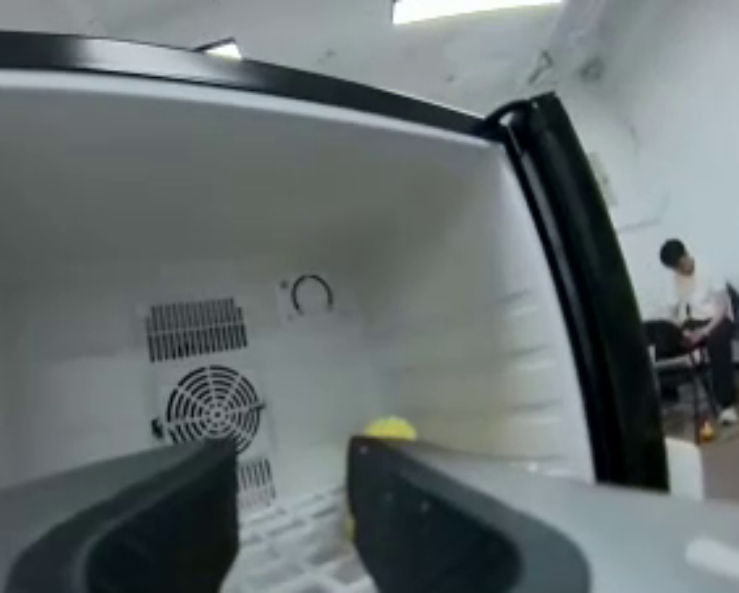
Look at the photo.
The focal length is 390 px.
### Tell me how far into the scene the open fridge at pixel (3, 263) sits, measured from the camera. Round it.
20 centimeters

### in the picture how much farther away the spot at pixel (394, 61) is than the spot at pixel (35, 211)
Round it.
309 centimeters

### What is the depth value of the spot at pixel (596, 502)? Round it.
6 centimeters

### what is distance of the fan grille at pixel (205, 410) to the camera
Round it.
31 centimeters

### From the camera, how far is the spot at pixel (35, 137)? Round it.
12 centimeters

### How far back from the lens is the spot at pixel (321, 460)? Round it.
38 centimeters

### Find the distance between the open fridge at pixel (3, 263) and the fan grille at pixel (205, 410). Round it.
20 centimeters

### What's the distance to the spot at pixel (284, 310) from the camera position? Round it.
39 centimeters

